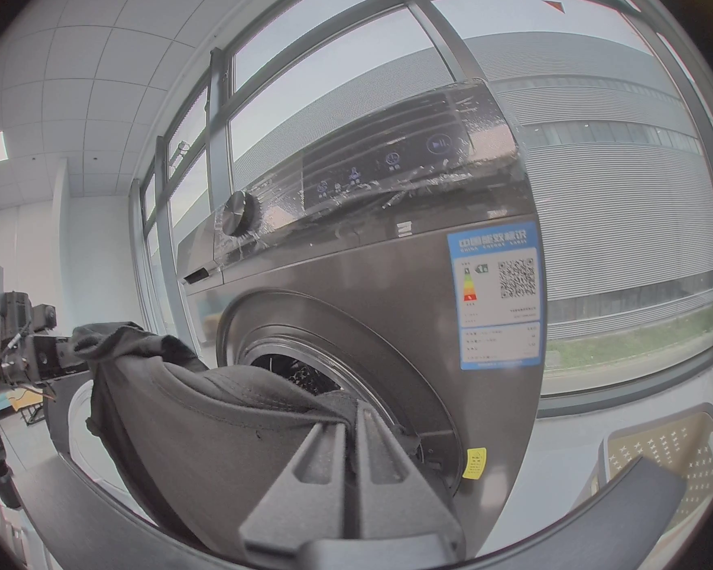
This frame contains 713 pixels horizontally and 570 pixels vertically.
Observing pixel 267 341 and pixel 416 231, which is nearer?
pixel 416 231

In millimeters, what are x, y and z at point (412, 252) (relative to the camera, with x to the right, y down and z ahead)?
(43, -26, 160)

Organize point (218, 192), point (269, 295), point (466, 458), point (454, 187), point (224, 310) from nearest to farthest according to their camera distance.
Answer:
point (454, 187)
point (466, 458)
point (269, 295)
point (224, 310)
point (218, 192)

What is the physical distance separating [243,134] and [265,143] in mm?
285

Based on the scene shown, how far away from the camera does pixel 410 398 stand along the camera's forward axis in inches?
7.44

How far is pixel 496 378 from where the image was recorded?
145 millimetres

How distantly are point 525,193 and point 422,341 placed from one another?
0.451 feet

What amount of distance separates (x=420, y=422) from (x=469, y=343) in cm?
10.6

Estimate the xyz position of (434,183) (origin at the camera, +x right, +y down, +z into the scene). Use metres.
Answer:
(0.056, -0.072, 0.138)

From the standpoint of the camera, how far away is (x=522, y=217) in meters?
0.122

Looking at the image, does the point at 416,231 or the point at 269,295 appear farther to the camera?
the point at 269,295

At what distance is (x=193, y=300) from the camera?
0.364 m

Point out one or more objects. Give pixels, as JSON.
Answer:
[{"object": "stretched garment", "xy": [215, 434]}]

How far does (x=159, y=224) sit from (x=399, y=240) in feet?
9.216

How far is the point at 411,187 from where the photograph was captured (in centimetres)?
14.5

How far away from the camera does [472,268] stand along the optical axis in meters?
0.143

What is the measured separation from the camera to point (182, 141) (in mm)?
1335

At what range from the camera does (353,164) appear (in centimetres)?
16.5
